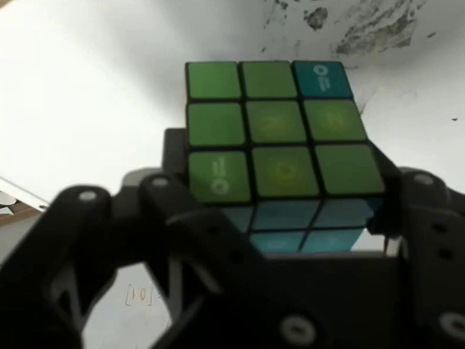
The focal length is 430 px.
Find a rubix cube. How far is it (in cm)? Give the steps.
Pixel: (282, 165)
Endpoints: (187, 158), (374, 156)
Size in pixels = √((374 − 187)² + (158 − 156)²) = 187 px
Real size ≈ 6.3 cm
Depth = focal length × real size ÷ size in pixels = 430 × 6.3 ÷ 187 = 14.5 cm
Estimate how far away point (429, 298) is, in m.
0.077
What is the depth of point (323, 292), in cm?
8.7
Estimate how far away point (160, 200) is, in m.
0.112
